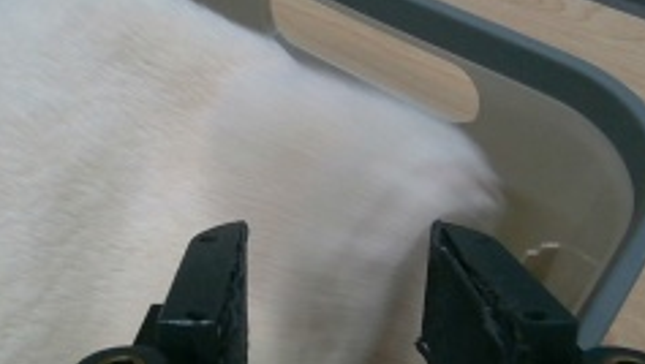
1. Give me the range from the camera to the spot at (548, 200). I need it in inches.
About 6.8 in
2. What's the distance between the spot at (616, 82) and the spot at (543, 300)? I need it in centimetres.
About 9.4 cm
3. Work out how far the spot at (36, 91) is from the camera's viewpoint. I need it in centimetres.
About 18.4 cm
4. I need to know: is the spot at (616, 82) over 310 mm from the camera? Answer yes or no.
No
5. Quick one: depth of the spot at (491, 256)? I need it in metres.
About 0.092 m
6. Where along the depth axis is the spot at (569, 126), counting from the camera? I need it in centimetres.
About 15.9 cm
